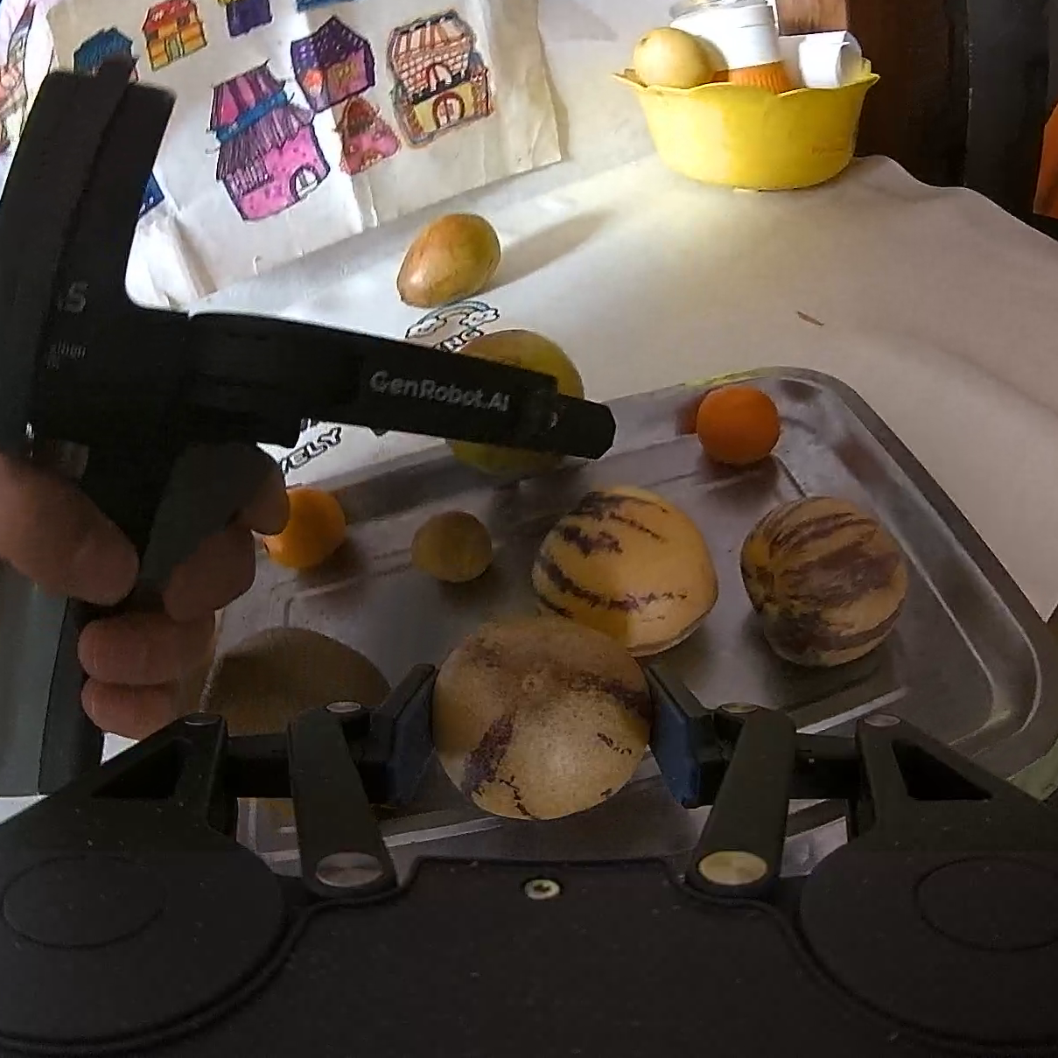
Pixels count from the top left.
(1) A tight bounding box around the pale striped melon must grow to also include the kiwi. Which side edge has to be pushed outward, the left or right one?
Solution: Left
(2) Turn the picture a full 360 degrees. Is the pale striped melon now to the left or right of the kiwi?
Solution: Right
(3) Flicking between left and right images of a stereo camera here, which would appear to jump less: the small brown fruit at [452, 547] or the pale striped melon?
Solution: The small brown fruit
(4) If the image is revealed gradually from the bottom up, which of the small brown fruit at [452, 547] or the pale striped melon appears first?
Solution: The pale striped melon
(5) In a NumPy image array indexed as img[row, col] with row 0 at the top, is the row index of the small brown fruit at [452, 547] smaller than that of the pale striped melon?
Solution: Yes
